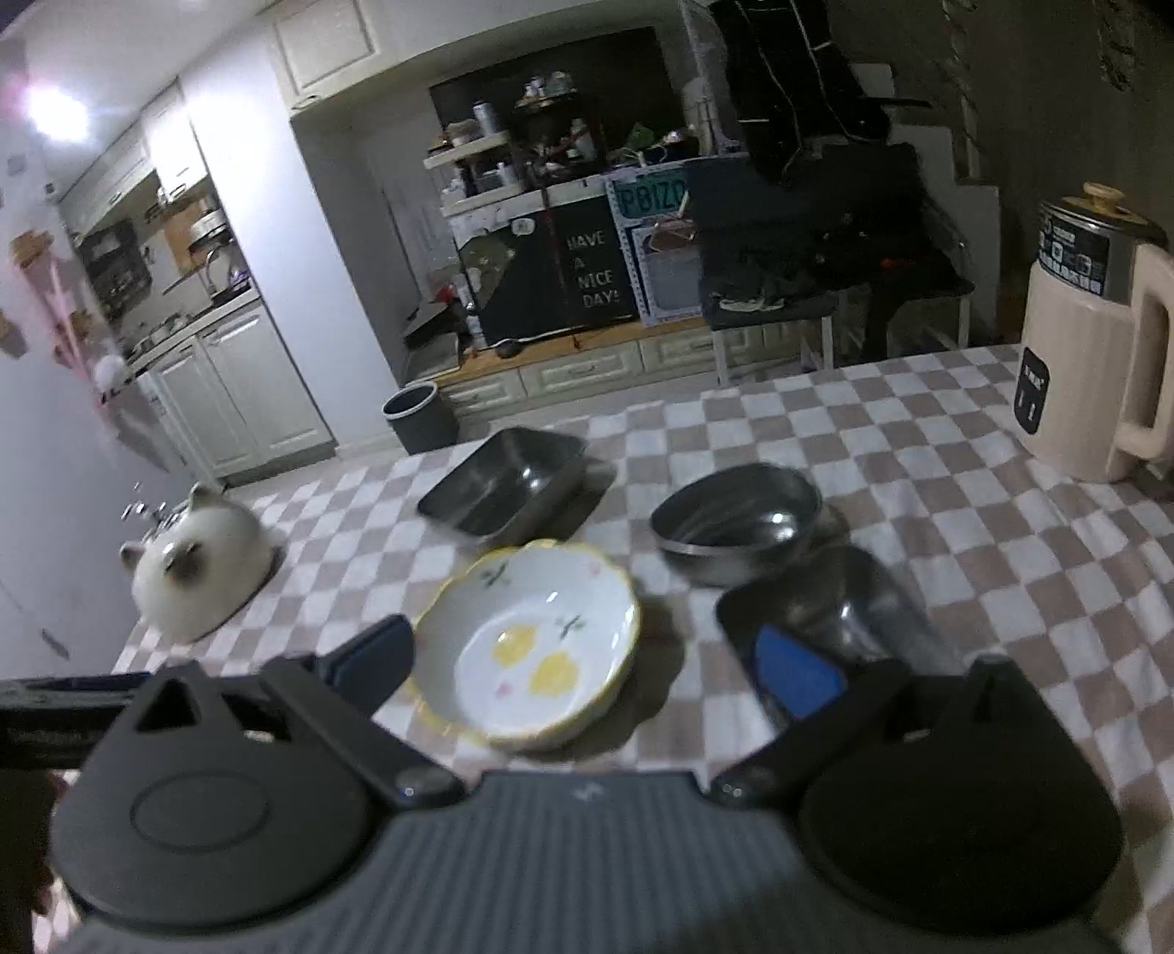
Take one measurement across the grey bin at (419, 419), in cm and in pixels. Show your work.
Actual size ~ 25.7 cm
Opposite edges: (396, 437), (451, 401)
Apparent size = sqrt((451 - 396)**2 + (437 - 401)**2) = 66 px
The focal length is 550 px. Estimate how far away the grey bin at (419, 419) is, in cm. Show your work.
Distance = focal length * actual size / apparent size = 550 * 25.7 / 66 = 214.2 cm
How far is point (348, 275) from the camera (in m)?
1.809
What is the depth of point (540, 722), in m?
0.305
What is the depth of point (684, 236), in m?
1.674
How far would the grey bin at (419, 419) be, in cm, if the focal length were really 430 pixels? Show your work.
Distance = focal length * actual size / apparent size = 430 * 25.7 / 66 = 167.4 cm
